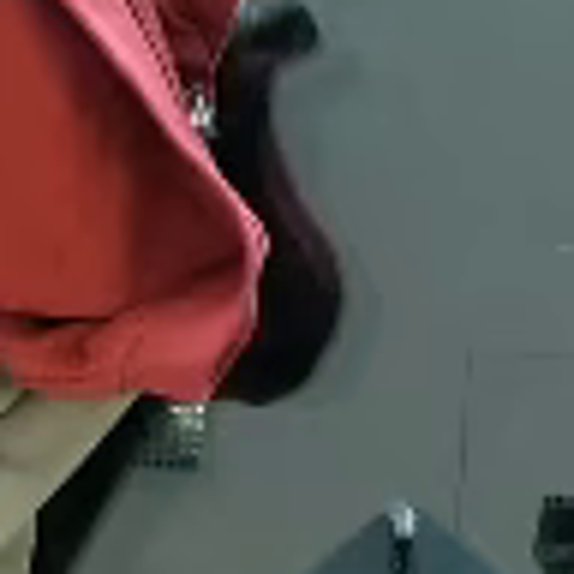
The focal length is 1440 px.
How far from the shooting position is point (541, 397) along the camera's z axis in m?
0.432

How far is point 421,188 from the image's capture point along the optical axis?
448 mm

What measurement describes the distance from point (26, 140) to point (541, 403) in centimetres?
16.9

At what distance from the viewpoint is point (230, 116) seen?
1.517ft

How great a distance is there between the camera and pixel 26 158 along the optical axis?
15.17 inches

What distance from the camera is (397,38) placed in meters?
0.453

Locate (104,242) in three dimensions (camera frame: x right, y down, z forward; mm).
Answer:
(-49, -12, 395)

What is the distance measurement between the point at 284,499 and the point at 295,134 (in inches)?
4.56

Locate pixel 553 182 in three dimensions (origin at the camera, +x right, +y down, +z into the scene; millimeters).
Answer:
(81, -32, 435)

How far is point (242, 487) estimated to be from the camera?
45.7 cm

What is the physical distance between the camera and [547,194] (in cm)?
43.5

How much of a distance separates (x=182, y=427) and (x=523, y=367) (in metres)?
0.111

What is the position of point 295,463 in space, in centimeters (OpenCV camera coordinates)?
(0.3, 5.6, 45.2)

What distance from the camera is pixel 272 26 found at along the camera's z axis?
18.24 inches

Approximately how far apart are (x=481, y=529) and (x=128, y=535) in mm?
115

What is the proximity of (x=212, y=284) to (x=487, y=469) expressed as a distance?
0.344 ft

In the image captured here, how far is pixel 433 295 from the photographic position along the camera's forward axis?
1.457 ft

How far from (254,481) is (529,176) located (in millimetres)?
129
